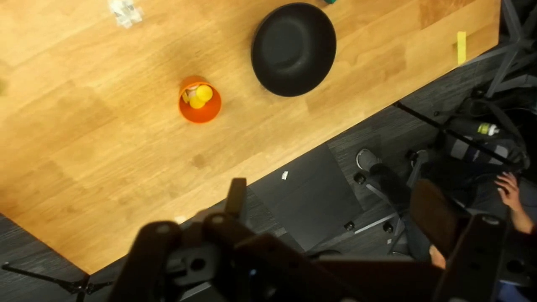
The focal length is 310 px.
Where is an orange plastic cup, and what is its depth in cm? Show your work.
Position in the image: (202, 115)
Endpoints: (179, 99), (221, 100)
Size in pixels = √((221 − 179)² + (100 − 99)²) = 42 px
Physical size ≈ 8.2 cm
Depth = focal length × physical size / size in pixels = 310 × 8.2 / 42 = 60.5 cm
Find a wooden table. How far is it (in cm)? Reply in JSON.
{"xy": [105, 146], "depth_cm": 61.0}
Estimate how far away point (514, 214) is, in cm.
142.0
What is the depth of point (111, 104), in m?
0.574
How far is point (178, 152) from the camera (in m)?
0.664
